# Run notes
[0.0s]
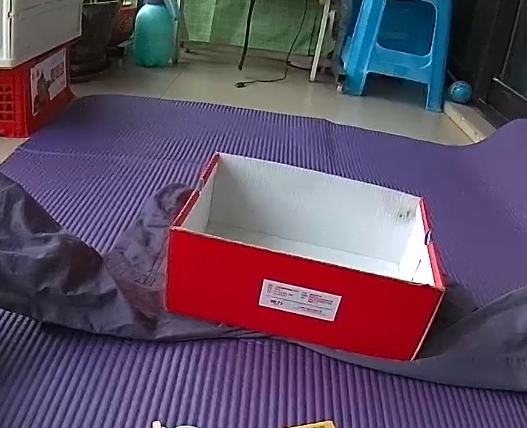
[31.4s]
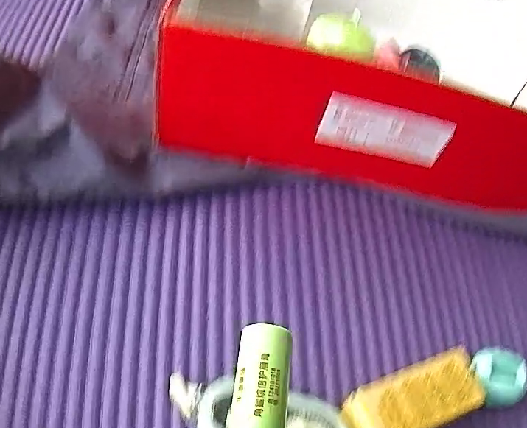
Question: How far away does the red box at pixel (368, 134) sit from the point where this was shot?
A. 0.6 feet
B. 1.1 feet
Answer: B

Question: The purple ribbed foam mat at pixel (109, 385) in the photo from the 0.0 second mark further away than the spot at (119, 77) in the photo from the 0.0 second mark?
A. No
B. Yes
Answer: A

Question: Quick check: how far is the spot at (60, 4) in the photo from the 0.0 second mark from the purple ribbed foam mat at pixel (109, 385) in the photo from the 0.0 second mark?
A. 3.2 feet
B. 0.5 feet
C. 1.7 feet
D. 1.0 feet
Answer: A

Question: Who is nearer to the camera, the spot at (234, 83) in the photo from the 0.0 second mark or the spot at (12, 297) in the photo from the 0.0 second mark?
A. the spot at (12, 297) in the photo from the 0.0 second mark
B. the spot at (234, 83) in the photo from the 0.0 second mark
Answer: A

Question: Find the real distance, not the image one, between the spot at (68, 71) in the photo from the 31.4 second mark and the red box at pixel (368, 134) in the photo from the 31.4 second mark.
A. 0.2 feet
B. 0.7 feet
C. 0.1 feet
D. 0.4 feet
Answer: B

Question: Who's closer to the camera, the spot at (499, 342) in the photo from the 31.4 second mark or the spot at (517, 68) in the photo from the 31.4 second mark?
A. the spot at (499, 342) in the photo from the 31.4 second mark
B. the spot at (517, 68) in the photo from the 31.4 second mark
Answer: A

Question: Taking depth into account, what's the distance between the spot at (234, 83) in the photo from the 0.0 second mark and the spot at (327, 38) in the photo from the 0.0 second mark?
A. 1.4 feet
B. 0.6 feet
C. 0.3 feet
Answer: A

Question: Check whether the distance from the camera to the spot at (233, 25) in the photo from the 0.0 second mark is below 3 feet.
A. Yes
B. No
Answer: B

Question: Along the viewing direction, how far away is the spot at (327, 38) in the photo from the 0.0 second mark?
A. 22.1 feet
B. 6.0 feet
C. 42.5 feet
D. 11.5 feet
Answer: B

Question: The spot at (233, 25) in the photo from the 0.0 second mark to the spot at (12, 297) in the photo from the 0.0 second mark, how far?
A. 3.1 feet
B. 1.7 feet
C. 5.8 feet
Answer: C

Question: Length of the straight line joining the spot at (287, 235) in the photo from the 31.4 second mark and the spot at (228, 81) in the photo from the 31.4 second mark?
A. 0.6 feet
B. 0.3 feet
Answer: B

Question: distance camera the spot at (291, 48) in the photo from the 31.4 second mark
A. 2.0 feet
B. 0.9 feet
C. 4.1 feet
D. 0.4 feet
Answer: B

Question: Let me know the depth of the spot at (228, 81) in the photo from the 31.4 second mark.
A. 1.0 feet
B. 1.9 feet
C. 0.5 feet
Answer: A

